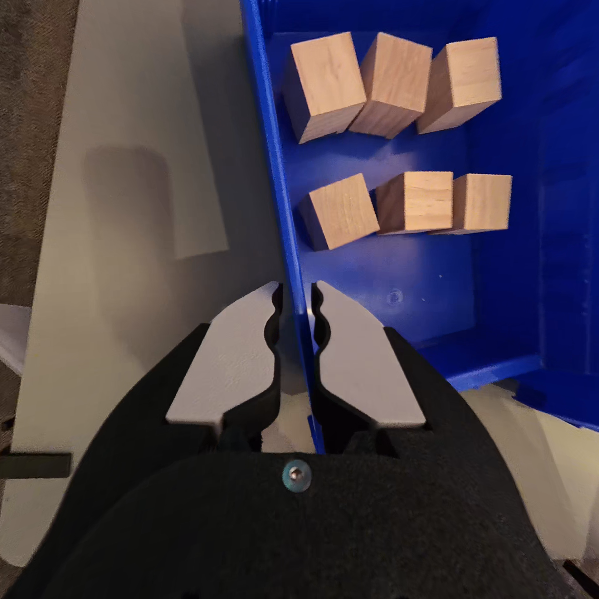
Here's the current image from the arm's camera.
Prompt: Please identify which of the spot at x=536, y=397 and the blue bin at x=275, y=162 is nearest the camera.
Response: The blue bin at x=275, y=162.

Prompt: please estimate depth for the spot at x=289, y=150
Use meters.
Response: Approximately 0.191 meters.

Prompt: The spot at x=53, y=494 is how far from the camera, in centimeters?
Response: Approximately 19.5 centimeters.

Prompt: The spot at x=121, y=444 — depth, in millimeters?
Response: Approximately 57 millimeters.

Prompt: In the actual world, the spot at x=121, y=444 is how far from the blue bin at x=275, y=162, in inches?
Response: Approximately 4.1 inches.

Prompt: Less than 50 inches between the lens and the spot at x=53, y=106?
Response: Yes.

